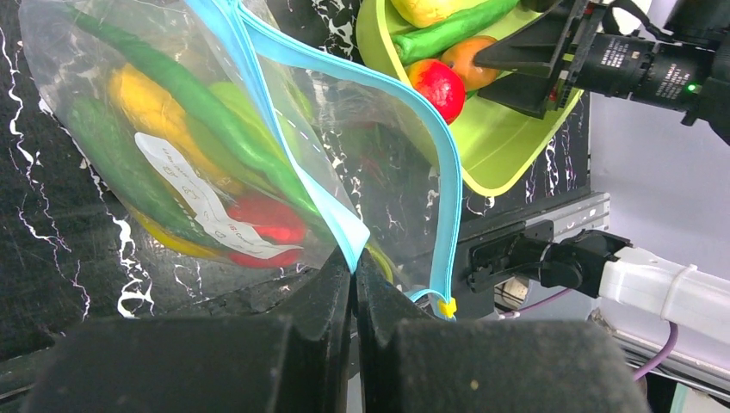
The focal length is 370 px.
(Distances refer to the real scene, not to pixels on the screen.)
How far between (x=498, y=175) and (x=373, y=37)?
0.735 ft

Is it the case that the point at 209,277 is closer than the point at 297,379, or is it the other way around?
the point at 297,379

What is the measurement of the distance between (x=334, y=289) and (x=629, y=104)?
30.15 inches

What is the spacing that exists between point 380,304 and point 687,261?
2.593ft

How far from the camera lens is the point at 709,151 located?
576 mm

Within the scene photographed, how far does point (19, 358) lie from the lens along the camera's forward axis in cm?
27.9

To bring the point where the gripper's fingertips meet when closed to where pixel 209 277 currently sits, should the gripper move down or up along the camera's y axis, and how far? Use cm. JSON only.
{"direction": "down", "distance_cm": 4.5}

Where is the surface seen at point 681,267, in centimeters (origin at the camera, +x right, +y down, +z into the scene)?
(36.1, 6.4, 41.0)

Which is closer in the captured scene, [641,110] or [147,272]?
[147,272]

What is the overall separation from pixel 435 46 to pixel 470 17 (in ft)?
0.227

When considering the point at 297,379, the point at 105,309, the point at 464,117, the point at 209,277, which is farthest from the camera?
the point at 464,117

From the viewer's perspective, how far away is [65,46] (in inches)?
10.09

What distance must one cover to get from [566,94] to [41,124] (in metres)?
0.467

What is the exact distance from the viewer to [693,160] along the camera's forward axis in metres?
0.596

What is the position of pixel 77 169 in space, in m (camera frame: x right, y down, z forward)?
(-0.215, -0.031, 0.281)

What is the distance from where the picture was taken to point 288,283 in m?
0.395

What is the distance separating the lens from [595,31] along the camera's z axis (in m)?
0.342

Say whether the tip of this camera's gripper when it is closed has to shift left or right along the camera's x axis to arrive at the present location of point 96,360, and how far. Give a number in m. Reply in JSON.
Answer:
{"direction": "left", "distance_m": 0.020}

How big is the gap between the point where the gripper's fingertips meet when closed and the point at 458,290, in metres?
0.421

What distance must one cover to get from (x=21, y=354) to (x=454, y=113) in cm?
42.9

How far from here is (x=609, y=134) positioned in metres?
0.690

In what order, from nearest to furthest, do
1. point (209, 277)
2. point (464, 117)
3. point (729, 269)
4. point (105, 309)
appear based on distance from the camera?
point (105, 309) < point (209, 277) < point (464, 117) < point (729, 269)

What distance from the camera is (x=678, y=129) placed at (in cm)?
60.2

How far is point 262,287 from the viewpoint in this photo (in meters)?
0.378

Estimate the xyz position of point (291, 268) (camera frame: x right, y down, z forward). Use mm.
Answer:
(-70, 62, 392)

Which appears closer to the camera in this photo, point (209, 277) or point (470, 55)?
point (209, 277)

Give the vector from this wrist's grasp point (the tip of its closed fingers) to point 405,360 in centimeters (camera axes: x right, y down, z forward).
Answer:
(0.7, -0.4, -11.5)
